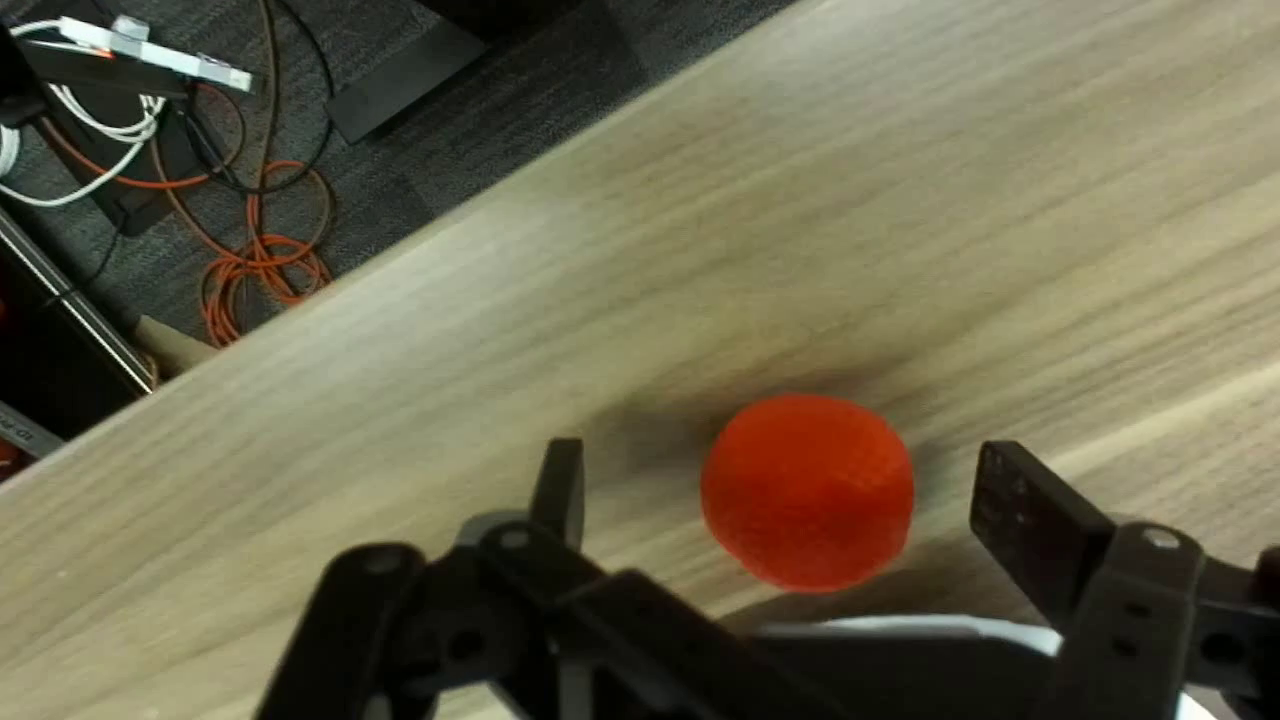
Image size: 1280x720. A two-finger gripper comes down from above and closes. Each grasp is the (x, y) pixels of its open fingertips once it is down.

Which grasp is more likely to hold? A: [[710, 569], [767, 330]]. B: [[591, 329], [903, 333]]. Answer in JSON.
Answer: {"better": "A", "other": "slips"}

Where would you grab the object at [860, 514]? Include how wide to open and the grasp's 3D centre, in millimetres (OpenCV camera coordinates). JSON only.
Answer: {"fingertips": [[659, 511], [935, 412]], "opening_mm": 67, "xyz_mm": [35, 23, 169]}

